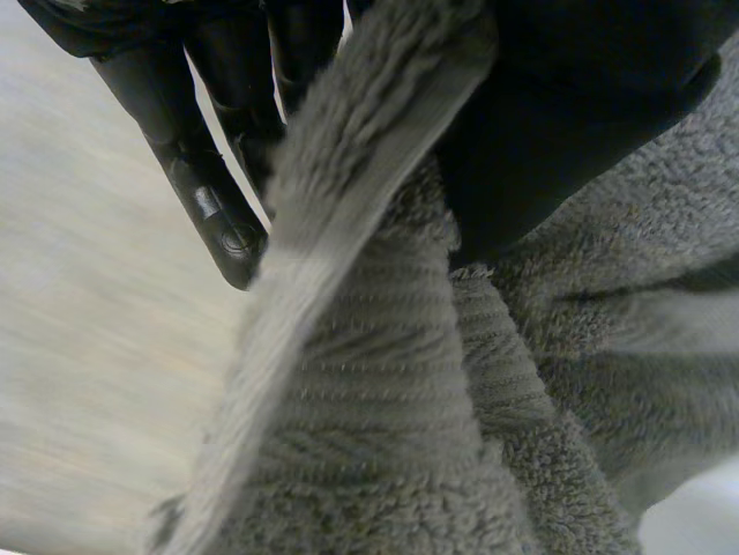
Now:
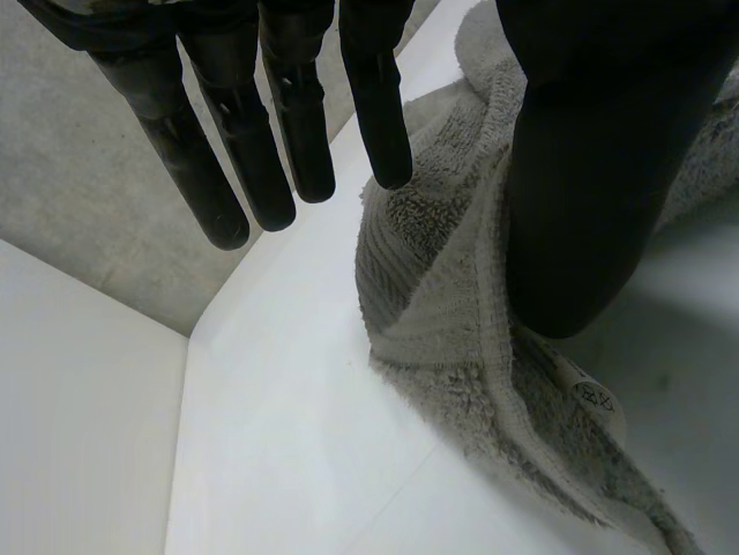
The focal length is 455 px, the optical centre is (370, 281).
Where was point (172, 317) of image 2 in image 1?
out of view
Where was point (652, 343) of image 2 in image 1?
out of view
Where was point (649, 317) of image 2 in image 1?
out of view
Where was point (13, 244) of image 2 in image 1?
out of view
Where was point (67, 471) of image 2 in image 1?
out of view
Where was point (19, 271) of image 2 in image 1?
out of view
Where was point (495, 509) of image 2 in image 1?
out of view
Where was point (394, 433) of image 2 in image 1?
out of view
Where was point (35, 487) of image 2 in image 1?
out of view
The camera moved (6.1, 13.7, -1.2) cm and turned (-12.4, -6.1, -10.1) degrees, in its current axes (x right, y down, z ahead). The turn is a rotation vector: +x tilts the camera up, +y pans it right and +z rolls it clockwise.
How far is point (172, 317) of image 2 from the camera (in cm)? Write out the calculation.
Same point in image 1: out of view, so can't triangulate
Depth by eye ≈ 68.0 cm
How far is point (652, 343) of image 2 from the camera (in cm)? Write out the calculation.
Same point in image 1: out of view, so can't triangulate
Depth by eye ≈ 13.6 cm
